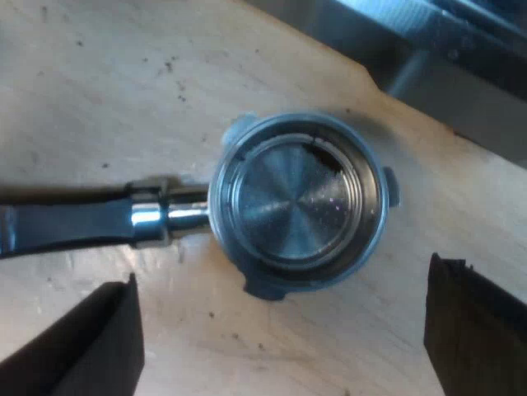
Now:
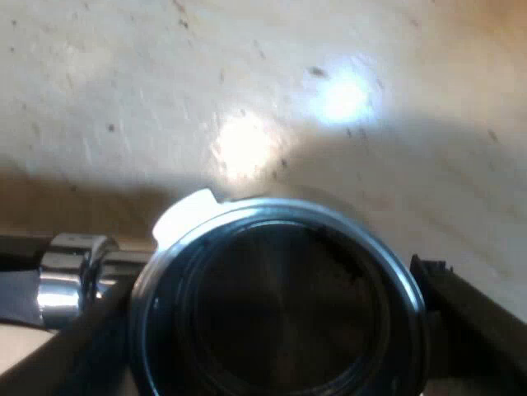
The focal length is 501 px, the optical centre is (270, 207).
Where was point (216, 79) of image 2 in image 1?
[200, 138]
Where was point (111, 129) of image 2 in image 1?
[107, 165]
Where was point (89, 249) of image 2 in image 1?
moved
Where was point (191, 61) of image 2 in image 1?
[183, 123]
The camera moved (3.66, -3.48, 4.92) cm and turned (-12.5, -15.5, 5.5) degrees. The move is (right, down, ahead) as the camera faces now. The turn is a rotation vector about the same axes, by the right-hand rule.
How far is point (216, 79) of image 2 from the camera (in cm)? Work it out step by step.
In image 1: (200, 138)
Lens distortion: small
Without the rotation = (200, 138) rotated by (12.5, 15.5, -5.5) degrees = (324, 22)
Shift in x = 324 − 216 = 108 px
Pixels from centre = 324 − 270 = 54 px
Depth = (focal length × move right − pixels from centre × move ahead) / shift = (501 × 3.66 − 54 × 4.92) / 108 = (1833.66 − 265.68) / 108 = 1567.98 / 108 = 14.5 cm
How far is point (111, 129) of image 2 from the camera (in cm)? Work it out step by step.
In image 1: (107, 165)
Lens distortion: small
Without the rotation = (107, 165) rotated by (12.5, 15.5, -5.5) degrees = (236, 65)
Shift in x = 236 − 111 = 125 px
Pixels from centre = 236 − 270 = -34 px
Depth = (focal length × move right − pixels from centre × move ahead) / shift = (501 × 3.66 − (-34) × 4.92) / 125 = (1833.66 − (-167.28)) / 125 = 2000.94 / 125 = 16.0 cm
